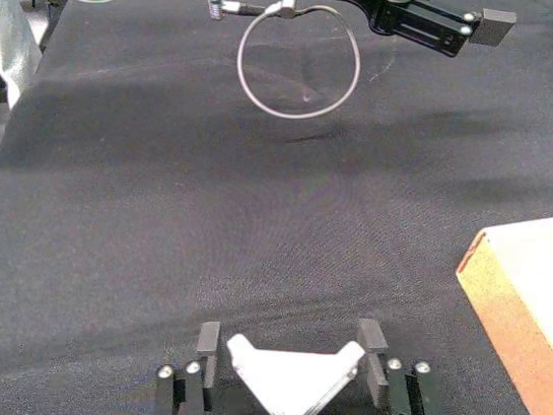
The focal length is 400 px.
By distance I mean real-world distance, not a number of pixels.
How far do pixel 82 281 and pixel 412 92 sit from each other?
0.285 m

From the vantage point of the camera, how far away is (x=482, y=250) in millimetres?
198

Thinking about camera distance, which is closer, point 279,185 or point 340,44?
point 279,185

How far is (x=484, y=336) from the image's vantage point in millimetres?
202

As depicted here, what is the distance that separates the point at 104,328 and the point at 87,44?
30.6cm

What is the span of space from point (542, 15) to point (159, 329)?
18.97 inches

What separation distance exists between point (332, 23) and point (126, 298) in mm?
339

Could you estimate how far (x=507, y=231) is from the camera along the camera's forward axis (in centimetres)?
19.6

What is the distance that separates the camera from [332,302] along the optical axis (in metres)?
0.213

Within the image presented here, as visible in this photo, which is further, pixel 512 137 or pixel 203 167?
pixel 512 137

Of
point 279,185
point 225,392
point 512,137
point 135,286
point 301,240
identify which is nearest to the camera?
point 225,392

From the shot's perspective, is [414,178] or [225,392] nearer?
[225,392]

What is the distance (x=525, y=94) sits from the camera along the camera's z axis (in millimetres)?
334

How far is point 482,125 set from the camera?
309 millimetres

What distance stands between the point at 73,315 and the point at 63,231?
59 millimetres

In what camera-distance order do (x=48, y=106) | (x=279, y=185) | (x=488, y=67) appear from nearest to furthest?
(x=279, y=185) → (x=48, y=106) → (x=488, y=67)

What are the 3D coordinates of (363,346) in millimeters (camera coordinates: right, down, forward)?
(33, 52, 152)

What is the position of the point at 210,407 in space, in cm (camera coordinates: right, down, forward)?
(-2.0, 6.2, 12.4)

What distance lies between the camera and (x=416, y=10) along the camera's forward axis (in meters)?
0.221

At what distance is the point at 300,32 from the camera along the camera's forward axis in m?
0.396

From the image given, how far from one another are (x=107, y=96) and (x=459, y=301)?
0.988ft

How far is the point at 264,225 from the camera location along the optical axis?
0.245 m

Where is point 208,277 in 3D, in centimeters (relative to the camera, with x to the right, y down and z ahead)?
(-3.8, 3.9, 22.2)
